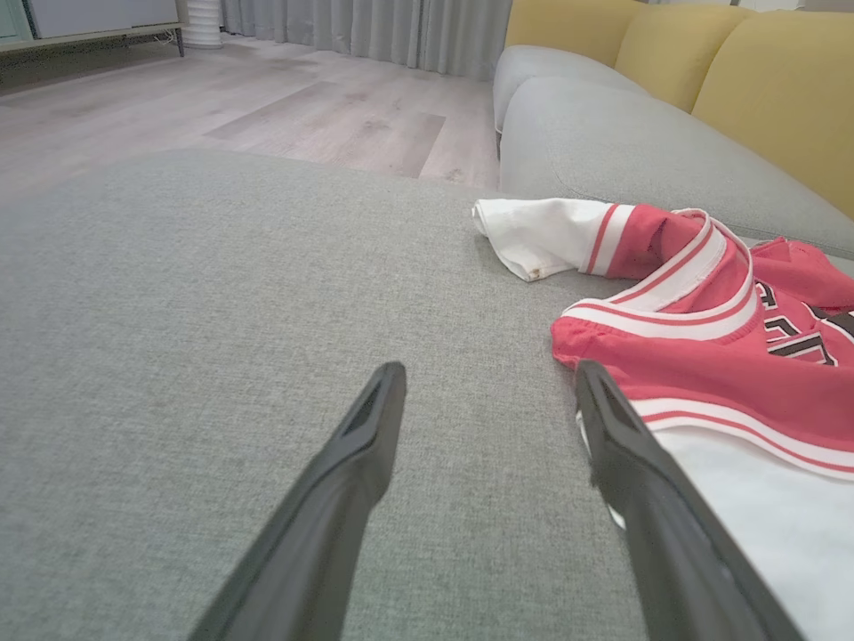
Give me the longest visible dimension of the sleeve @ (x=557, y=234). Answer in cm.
11.8 centimetres
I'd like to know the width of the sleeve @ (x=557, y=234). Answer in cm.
4.4 centimetres
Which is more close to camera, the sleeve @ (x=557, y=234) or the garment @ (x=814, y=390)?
the garment
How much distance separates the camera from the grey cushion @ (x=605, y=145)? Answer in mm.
707 millimetres
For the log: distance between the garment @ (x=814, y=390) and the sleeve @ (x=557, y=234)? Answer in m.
0.155 metres
